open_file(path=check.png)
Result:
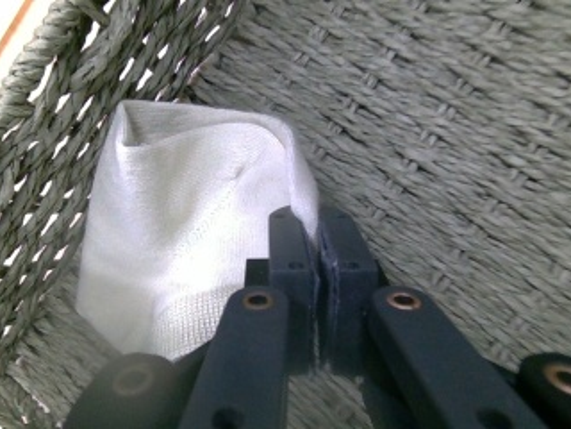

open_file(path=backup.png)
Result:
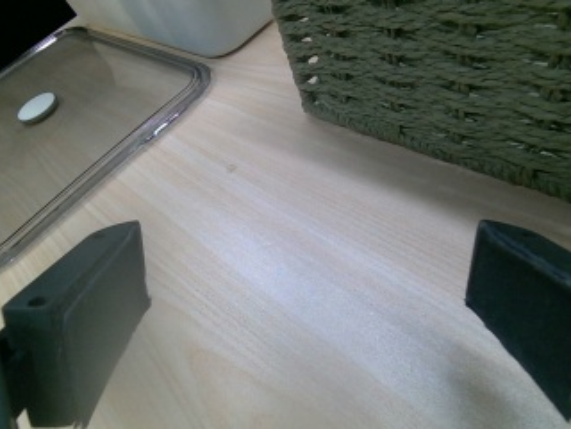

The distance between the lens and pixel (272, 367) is 141 mm.
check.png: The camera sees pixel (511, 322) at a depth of 119 mm.
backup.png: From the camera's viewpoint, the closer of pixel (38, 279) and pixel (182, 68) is pixel (38, 279).
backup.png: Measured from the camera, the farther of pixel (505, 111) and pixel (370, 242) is pixel (370, 242).
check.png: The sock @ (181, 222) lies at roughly 113 mm from the camera.
